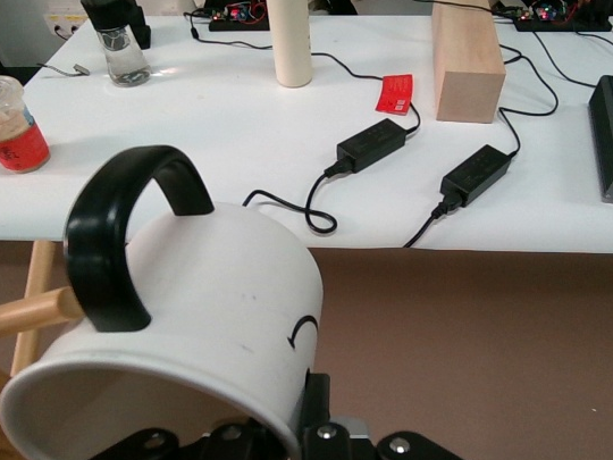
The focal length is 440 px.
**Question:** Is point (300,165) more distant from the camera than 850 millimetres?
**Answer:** no

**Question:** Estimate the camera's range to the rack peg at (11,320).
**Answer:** 134 millimetres

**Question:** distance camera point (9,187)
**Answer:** 677 millimetres

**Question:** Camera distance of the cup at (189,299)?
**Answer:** 131 millimetres

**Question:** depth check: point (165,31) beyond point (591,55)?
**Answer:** yes

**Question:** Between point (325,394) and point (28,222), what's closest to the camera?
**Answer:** point (325,394)

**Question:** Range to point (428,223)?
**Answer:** 579 millimetres

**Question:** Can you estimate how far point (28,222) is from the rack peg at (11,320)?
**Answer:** 579 millimetres

